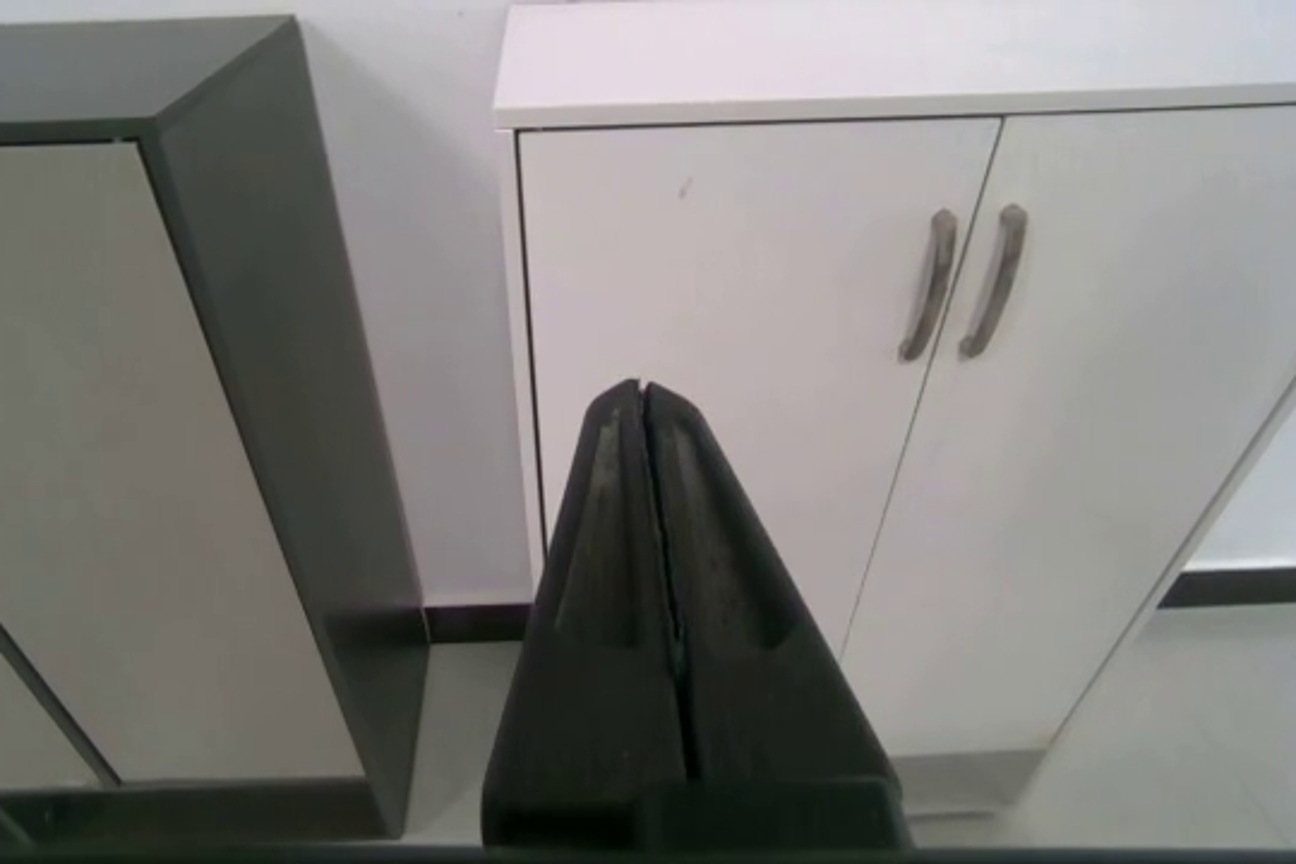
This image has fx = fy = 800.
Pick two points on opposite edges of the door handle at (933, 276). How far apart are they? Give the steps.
Real size ≈ 8.4 cm
Edge pixels: (912, 359), (950, 212)
Size in pixels = √((950 - 912)² + (359 - 212)²) = 152 px
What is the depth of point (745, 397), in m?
0.471
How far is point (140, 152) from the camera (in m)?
0.376
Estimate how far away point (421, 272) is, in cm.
70.2
